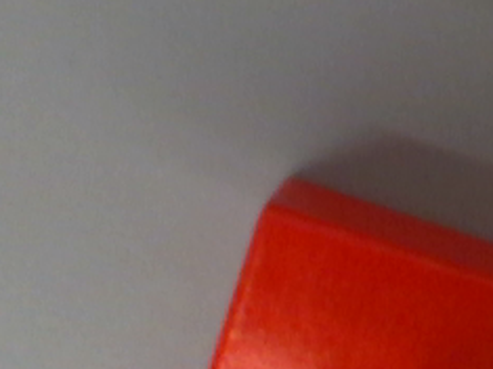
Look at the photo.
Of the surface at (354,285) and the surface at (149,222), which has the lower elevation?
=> The surface at (149,222).
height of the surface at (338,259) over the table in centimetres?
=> 2.1 cm.
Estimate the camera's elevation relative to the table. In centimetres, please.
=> 17.3 cm.
